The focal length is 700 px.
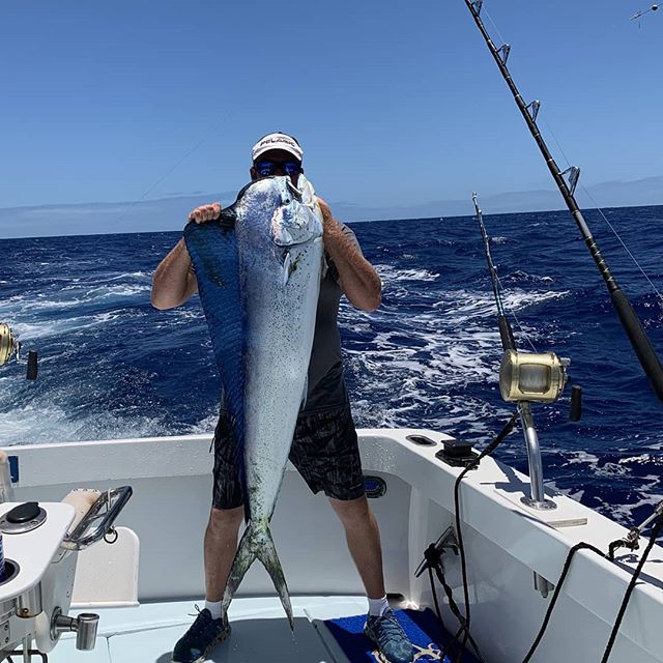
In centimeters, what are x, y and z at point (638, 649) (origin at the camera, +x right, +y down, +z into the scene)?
(73, 76, 167)

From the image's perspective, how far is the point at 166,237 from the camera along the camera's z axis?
155 feet

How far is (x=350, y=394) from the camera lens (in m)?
7.09

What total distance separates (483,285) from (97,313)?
7.30m

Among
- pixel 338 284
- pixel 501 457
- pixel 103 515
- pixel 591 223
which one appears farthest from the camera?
pixel 591 223

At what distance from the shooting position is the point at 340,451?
2262 millimetres

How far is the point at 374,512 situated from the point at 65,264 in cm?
2154

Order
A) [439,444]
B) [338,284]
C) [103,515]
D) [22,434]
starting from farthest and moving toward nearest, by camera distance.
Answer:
[22,434]
[439,444]
[338,284]
[103,515]

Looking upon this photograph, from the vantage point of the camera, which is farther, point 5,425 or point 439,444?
point 5,425

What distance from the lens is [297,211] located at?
64.9 inches

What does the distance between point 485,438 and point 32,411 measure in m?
4.53

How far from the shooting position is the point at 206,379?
7.85m

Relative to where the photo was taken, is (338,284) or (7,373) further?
(7,373)

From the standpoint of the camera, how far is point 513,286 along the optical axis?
13.4 m

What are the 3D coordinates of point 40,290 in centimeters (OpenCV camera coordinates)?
(-648, -91, 1555)

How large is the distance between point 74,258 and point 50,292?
10.8m

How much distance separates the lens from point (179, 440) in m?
2.73

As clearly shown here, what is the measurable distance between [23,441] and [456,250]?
17024 mm

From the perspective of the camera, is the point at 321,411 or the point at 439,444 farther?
the point at 439,444

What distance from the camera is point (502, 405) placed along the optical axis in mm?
6621

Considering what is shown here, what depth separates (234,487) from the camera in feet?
7.44

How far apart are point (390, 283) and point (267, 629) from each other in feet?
41.6

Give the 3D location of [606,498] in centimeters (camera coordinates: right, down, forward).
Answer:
(179, 109, 455)
